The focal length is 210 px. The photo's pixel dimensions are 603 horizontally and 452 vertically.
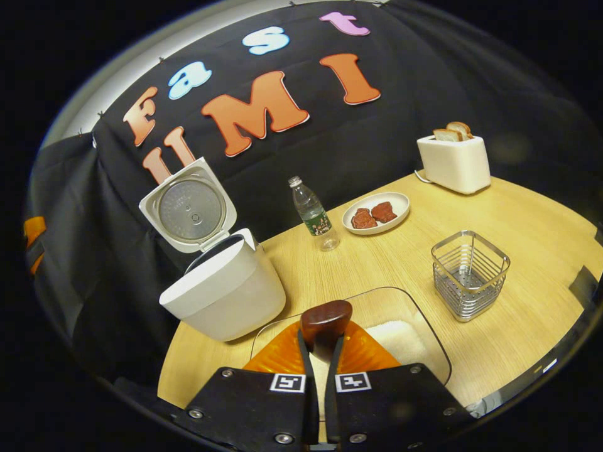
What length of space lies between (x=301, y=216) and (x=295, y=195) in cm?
5.9

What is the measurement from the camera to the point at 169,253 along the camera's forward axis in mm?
971

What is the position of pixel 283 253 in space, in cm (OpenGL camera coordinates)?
(-5.7, -9.7, -62.1)

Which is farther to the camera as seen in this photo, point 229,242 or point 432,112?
point 432,112

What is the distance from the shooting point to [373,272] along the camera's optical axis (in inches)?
14.07

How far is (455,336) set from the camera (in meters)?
0.157

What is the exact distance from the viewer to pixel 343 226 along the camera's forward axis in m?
0.591

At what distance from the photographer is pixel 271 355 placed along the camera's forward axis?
0.280ft

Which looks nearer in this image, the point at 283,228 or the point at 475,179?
the point at 475,179

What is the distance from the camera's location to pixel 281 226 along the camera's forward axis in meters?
0.865

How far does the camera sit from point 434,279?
23.5 centimetres

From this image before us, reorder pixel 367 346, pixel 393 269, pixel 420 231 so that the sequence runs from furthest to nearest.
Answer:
pixel 420 231 > pixel 393 269 > pixel 367 346

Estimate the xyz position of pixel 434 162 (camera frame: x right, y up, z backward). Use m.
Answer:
(0.369, 0.208, -0.444)

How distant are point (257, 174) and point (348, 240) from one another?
47.8cm

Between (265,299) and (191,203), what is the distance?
34.5 cm

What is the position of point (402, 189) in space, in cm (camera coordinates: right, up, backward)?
(34.6, 14.5, -62.1)

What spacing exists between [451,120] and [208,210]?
41.81 inches

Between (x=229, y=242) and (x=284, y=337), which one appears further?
(x=229, y=242)

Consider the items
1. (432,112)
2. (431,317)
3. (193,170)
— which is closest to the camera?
(431,317)

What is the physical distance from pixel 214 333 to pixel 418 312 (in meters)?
0.358

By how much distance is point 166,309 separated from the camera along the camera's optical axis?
29.92 inches

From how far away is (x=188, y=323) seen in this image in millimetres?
289

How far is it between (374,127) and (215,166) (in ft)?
2.180
